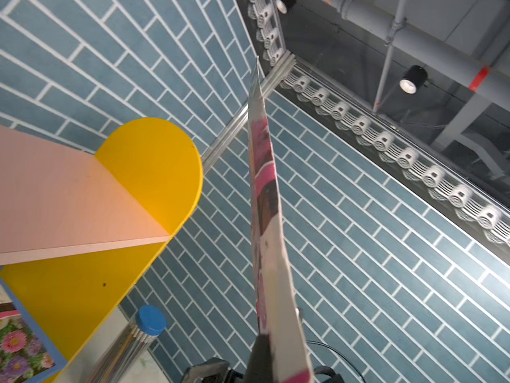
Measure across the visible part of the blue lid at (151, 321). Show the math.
Physical size ≈ 6.6 cm
Edges: (138, 311), (163, 330)
Size in pixels = √((163 - 138)² + (330 - 311)²) = 31 px
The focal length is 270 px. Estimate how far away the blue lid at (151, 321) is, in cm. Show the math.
Depth = focal length · physical size / size in pixels = 270 · 6.6 / 31 = 57.5 cm
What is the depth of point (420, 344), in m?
0.67
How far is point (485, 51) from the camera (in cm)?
245.7
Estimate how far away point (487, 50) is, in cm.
244.0
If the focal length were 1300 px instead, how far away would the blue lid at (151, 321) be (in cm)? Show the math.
Depth = focal length · physical size / size in pixels = 1300 · 6.6 / 31 = 276.8 cm
